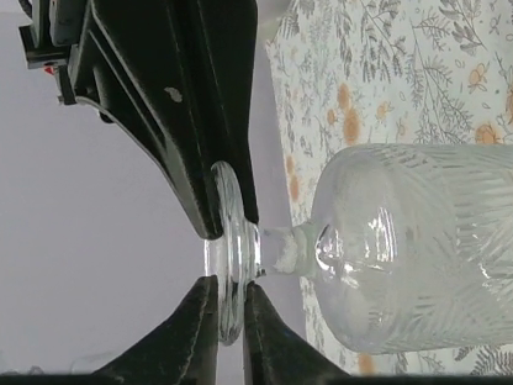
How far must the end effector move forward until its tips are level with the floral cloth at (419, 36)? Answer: 297 mm from the fingertips.
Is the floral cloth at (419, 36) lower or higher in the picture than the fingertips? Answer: In the picture, the floral cloth at (419, 36) appears higher than the fingertips.
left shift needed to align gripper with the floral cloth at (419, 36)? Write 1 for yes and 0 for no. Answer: 0
